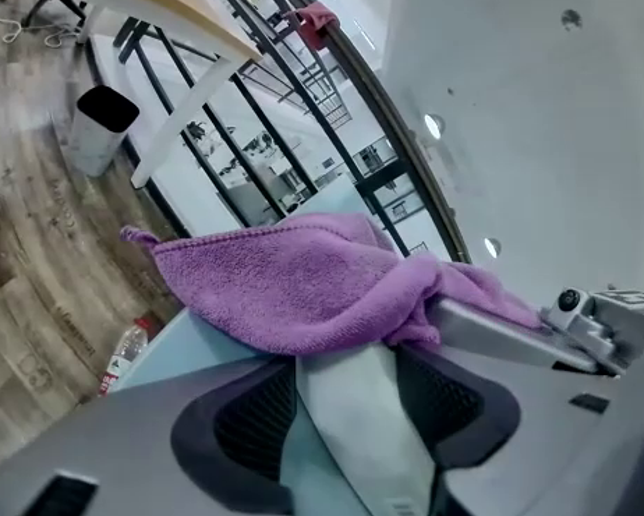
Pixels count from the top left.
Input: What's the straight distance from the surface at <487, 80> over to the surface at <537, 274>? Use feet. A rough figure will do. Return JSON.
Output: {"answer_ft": 13}
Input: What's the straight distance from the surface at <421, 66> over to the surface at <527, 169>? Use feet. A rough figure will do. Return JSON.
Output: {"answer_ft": 10}
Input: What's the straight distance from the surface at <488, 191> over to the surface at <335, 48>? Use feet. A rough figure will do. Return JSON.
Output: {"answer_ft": 17}
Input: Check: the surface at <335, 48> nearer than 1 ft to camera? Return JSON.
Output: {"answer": false}
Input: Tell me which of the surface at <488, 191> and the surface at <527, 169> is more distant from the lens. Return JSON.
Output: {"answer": "surface at <488, 191>"}
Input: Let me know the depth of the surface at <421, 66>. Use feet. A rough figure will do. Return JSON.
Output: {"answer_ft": 10}
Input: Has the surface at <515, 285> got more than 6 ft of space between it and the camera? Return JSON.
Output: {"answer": true}
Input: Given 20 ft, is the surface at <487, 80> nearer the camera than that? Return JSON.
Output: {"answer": true}
